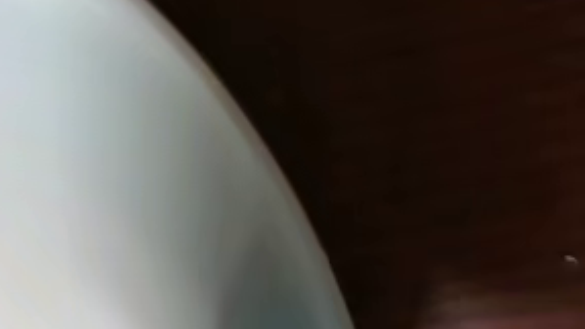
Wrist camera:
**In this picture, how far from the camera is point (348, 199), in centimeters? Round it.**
roughly 12 cm

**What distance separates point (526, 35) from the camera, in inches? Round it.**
roughly 4 in

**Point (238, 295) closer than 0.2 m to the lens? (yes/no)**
yes

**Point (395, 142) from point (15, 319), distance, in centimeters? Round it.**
roughly 8 cm

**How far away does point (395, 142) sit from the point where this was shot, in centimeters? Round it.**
roughly 12 cm

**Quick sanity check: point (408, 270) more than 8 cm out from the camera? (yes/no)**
yes

